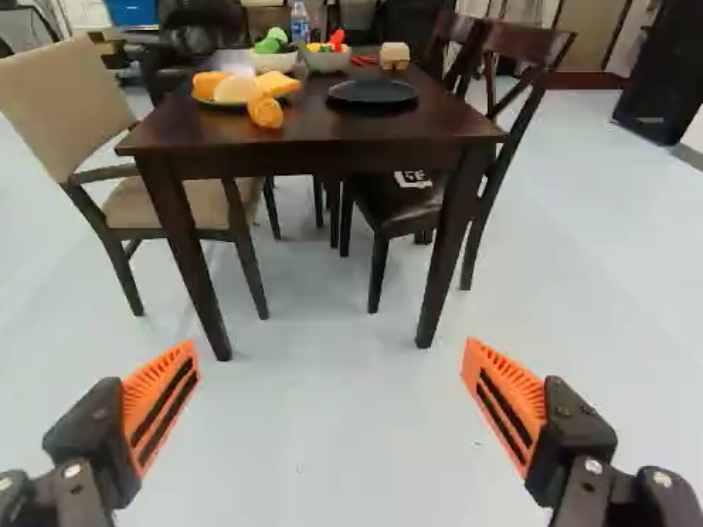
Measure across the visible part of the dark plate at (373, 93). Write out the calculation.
Actual size ≈ 23.7 cm
Opposite edges: (329, 93), (417, 93)
Size in the image = 417 - 329 = 88 px
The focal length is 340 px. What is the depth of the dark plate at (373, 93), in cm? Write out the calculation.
Depth = focal length * actual size / size in the image = 340 * 23.7 / 88 = 91.6 cm
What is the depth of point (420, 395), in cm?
106.4
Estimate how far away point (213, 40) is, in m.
2.91
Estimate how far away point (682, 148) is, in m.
2.44
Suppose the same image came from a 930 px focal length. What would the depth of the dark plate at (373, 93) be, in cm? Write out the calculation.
Depth = focal length * actual size / size in the image = 930 * 23.7 / 88 = 250.5 cm
